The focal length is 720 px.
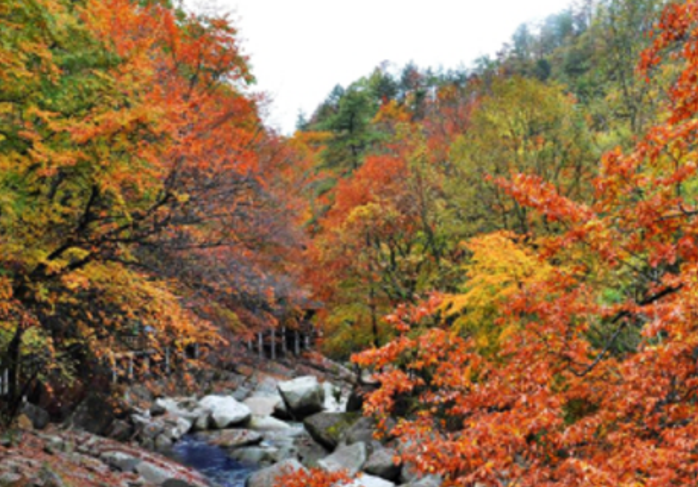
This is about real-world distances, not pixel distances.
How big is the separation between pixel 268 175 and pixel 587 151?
388 inches

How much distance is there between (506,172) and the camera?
20.2 m

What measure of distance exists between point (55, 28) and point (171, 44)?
1249 centimetres

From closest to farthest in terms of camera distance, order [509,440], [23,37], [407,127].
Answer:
1. [509,440]
2. [23,37]
3. [407,127]

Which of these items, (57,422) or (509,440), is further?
(57,422)

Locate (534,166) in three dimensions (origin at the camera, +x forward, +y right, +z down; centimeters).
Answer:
(2026, 499, -205)

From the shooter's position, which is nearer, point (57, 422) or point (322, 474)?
point (322, 474)

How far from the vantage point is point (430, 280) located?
69.1 ft

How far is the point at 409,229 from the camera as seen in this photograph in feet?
74.6

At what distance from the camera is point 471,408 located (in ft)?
20.1

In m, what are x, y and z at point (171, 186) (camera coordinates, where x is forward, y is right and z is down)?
(13.97, -3.46, -1.10)

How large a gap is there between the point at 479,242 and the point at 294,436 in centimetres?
1393

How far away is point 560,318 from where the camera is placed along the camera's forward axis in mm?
6044

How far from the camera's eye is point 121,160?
12521mm

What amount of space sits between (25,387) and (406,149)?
52.5ft

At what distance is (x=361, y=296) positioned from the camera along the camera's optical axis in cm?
2349

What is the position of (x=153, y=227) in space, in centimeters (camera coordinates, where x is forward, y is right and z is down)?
(1384, -380, -31)

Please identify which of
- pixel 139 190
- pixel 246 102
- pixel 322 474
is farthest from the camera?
pixel 246 102

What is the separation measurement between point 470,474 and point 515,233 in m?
13.8

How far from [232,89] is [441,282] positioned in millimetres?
11220

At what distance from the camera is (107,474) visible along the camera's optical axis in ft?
56.5

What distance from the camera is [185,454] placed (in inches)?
928

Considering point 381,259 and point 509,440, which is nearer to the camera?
point 509,440
